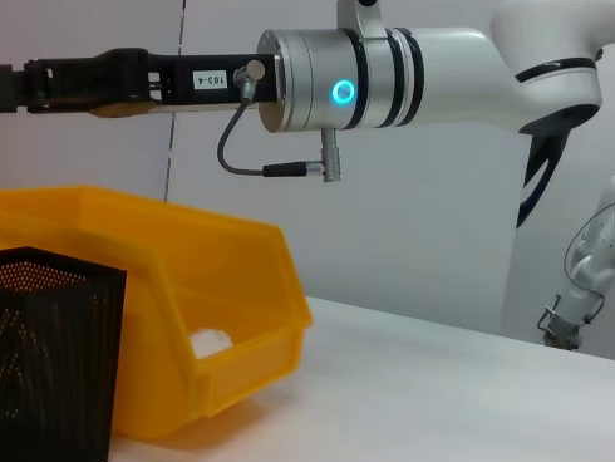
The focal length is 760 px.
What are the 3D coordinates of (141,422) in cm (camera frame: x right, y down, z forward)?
(-9.5, 11.0, 44.2)

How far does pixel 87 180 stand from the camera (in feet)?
2.35

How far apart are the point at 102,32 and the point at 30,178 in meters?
0.16

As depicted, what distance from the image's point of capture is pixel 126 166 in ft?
2.57

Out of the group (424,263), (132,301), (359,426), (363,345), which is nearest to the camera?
(132,301)

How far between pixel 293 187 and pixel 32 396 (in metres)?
0.52

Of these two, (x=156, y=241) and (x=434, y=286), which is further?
(x=434, y=286)

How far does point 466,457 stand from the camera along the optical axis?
0.49 meters

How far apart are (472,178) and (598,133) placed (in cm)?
170.3

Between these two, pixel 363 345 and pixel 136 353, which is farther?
pixel 363 345

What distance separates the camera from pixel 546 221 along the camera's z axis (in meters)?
2.43

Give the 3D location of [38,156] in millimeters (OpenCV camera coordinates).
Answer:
(-224, -62, 642)

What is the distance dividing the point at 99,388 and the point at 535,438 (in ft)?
0.98

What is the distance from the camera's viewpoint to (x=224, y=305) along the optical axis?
21.44 inches

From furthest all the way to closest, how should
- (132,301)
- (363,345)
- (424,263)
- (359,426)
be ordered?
(424,263) > (363,345) > (359,426) > (132,301)

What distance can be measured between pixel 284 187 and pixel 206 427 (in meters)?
0.41

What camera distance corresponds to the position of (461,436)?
51.7 centimetres

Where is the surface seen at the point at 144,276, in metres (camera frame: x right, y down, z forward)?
(-0.088, 0.025, 0.417)

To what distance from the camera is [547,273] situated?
96.72 inches

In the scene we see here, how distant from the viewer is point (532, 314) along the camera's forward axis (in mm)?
2481

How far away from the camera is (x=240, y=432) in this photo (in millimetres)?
480

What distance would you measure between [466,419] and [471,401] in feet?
0.13

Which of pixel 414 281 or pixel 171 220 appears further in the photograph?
pixel 414 281
